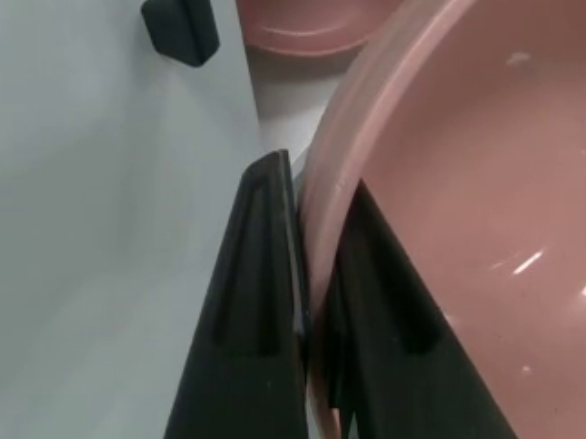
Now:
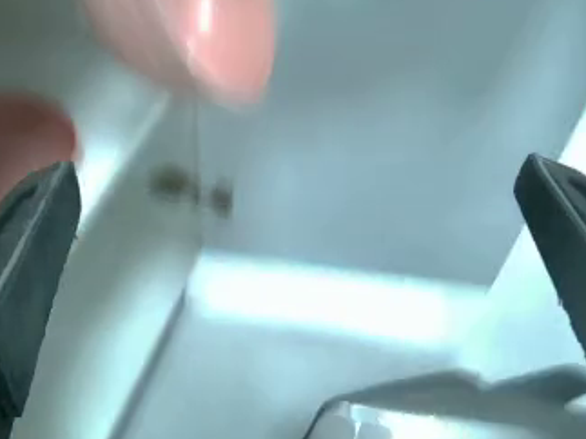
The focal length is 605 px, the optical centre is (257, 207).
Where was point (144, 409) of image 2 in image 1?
hidden
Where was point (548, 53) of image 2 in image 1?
out of view
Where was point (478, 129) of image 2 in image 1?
out of view
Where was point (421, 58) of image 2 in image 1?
out of view
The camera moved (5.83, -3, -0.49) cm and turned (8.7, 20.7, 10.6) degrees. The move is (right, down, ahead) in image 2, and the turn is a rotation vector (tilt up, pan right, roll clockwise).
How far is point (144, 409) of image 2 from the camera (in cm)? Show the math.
In image 1: hidden, so can't triangulate
Depth by eye ≈ 79.5 cm
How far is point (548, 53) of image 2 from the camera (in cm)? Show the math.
In image 1: out of view, so can't triangulate
Depth by eye ≈ 57.0 cm
